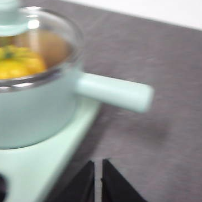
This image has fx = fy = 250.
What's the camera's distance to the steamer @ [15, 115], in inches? 9.5 inches.
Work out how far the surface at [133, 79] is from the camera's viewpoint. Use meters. Maybe 0.482 meters.
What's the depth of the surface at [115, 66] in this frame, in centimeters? That's 51.1 centimeters.
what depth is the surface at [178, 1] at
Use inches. I'd estimate 25.4 inches.
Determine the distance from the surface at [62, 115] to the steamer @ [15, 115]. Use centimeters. About 5.9 centimeters, straight-line.
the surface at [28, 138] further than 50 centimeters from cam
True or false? false
